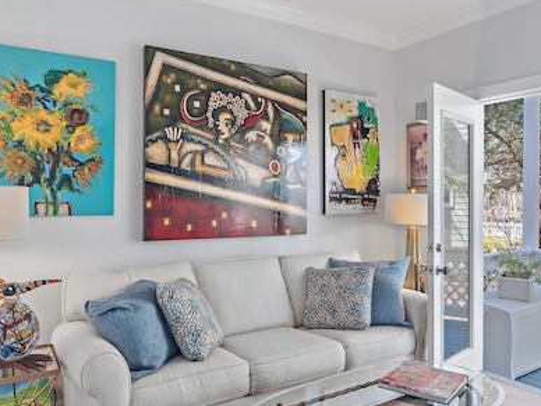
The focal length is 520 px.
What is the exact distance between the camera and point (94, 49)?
10.2 feet

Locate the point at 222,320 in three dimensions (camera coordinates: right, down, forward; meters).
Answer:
(-0.28, 0.69, 3.07)

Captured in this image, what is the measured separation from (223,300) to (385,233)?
1.80 m

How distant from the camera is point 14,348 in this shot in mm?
2274

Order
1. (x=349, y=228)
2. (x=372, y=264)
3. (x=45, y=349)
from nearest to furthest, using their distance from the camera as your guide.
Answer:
1. (x=45, y=349)
2. (x=372, y=264)
3. (x=349, y=228)

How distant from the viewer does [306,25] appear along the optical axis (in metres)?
3.92

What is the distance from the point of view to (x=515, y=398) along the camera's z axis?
320 cm

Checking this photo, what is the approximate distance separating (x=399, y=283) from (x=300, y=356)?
3.21 ft

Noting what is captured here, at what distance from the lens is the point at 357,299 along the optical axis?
3190 mm

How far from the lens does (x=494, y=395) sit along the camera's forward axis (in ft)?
6.89

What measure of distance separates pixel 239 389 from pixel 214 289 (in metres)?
0.78

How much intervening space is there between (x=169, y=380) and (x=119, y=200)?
126cm

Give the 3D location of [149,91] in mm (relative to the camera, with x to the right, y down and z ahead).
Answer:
(-726, -675, 3240)

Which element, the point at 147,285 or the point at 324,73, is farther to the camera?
the point at 324,73

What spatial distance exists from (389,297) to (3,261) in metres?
2.24

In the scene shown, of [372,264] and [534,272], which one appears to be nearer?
[372,264]

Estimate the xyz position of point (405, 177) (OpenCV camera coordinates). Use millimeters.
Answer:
(1139, -210, 4346)

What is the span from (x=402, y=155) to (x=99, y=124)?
95.8 inches

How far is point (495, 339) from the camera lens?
12.3 feet

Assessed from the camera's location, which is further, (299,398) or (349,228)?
(349,228)

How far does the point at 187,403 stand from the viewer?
2339 mm

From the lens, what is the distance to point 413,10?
381 centimetres

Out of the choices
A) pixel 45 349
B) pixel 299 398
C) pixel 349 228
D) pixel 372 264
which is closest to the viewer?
pixel 299 398
